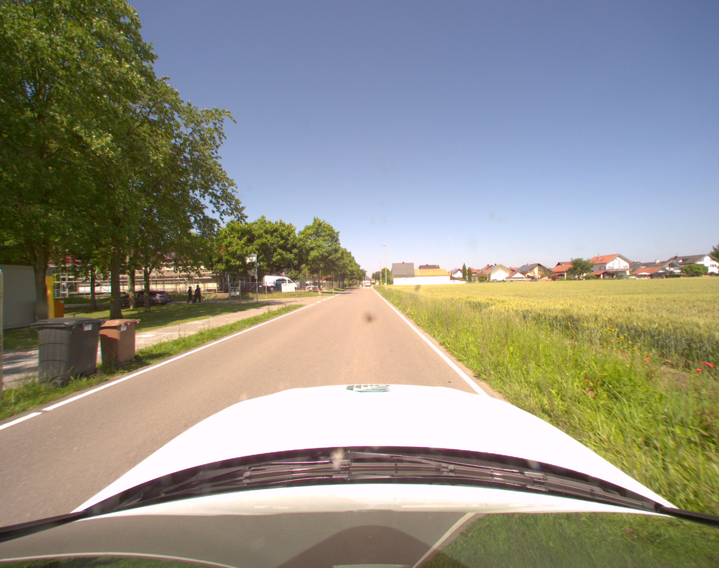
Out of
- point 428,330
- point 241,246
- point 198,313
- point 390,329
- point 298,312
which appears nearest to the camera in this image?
point 428,330

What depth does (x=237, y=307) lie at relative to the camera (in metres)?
19.8

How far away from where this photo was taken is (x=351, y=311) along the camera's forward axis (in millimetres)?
14406

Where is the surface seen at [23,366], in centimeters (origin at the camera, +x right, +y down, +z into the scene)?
(-669, 163, 528)

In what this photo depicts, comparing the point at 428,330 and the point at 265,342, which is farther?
the point at 428,330

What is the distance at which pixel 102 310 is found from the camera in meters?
20.3

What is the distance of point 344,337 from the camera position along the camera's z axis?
24.7 ft

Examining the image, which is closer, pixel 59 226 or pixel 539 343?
pixel 539 343

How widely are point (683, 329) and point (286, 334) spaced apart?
27.4ft

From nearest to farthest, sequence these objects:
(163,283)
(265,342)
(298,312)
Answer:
(265,342)
(298,312)
(163,283)

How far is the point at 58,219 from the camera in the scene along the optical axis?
828 cm

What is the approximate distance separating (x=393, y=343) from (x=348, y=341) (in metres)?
1.22

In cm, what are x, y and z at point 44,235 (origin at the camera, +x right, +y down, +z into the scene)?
(-1071, -155, 900)

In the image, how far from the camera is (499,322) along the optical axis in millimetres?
5600

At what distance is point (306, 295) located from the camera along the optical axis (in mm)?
32700

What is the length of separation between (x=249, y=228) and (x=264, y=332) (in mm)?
27328

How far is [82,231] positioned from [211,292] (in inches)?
1116

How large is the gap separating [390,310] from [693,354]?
442 inches

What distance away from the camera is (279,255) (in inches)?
1247

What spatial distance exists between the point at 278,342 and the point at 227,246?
28.2 meters

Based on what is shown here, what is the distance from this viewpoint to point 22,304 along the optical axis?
12.9 meters

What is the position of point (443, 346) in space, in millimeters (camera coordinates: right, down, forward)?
(1864, 1482, 6339)

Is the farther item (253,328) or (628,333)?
(253,328)
